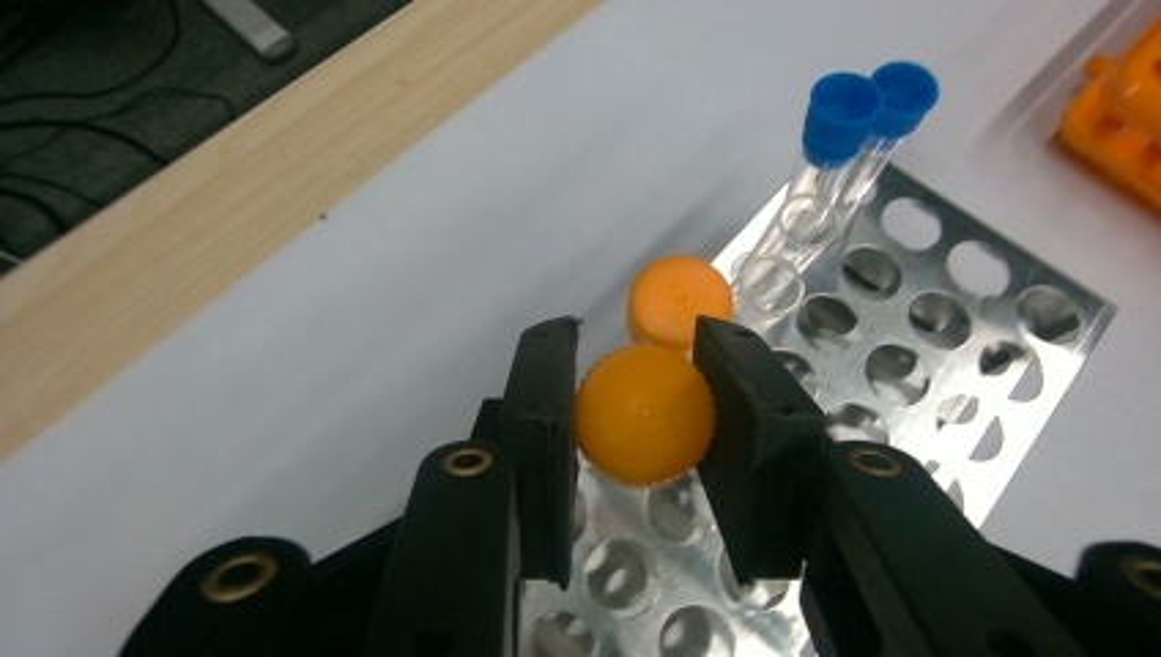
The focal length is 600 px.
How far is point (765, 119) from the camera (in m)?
0.295
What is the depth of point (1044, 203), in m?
0.278
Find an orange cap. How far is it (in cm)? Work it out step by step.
Location: (642, 395)
Edges: (644, 346), (644, 485)
Apparent size = 485 - 346 = 139 px
Real size ~ 2.1 cm
Depth = focal length * real size / apparent size = 600 * 2.1 / 139 = 9.1 cm
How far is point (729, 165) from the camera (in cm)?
28.4
